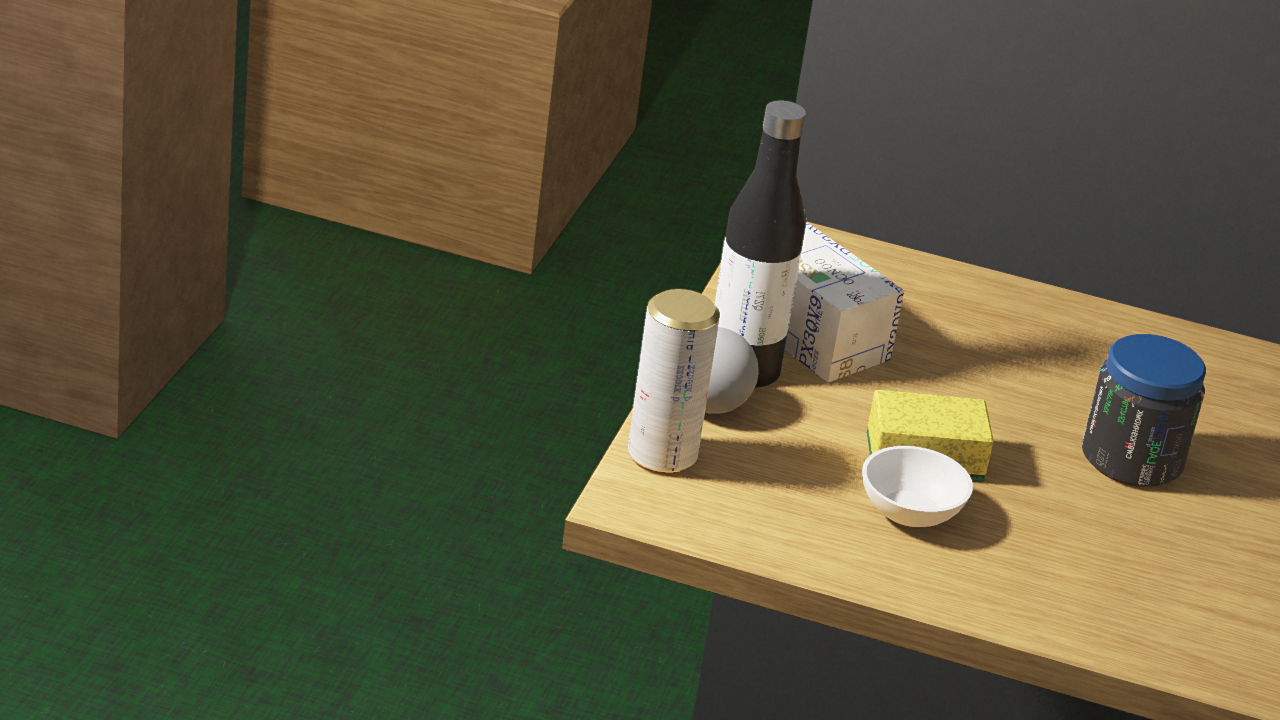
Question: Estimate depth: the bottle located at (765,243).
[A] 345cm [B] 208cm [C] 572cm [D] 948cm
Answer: B

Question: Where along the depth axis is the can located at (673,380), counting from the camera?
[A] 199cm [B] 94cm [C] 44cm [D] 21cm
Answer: A

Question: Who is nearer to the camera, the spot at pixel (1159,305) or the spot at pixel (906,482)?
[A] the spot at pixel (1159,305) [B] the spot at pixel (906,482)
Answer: B

